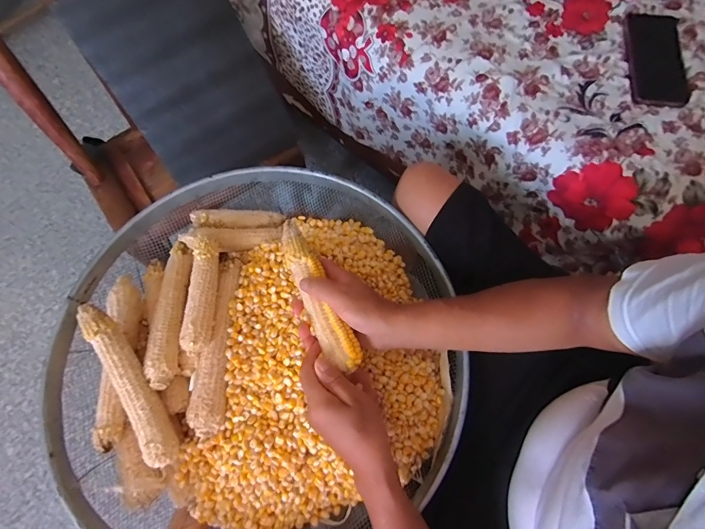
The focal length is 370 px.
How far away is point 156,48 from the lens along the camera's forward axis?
61.2 centimetres

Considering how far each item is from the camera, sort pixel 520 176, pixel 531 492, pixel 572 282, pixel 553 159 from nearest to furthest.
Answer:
pixel 531 492 < pixel 572 282 < pixel 553 159 < pixel 520 176

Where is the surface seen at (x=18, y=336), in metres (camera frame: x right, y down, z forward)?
(-0.828, 0.178, 0.919)

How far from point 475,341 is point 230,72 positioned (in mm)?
602

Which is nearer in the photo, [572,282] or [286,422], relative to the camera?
[572,282]

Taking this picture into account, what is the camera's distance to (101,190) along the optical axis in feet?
2.267

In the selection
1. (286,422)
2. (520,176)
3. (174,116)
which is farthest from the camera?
(174,116)

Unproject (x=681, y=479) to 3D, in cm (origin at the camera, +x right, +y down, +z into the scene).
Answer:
(19.7, 12.9, 22.1)

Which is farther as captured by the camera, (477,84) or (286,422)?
(477,84)

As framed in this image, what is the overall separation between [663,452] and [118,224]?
0.799 m

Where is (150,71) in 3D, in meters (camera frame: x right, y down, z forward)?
(-0.340, -0.325, 0.623)

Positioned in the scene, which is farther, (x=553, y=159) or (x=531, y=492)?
(x=553, y=159)

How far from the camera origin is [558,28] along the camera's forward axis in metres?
0.592

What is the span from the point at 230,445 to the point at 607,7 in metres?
0.860

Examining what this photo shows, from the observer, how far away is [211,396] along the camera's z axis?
452 millimetres

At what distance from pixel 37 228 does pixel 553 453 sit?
1269 mm

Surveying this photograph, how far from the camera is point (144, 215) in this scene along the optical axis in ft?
1.684

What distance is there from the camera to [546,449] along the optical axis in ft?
1.250

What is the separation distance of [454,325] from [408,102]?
0.412 metres

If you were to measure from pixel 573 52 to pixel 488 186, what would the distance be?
0.234 m

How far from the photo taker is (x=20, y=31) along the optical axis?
3.963ft

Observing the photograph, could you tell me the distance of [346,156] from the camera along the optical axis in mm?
1042

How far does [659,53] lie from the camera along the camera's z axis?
0.570 m
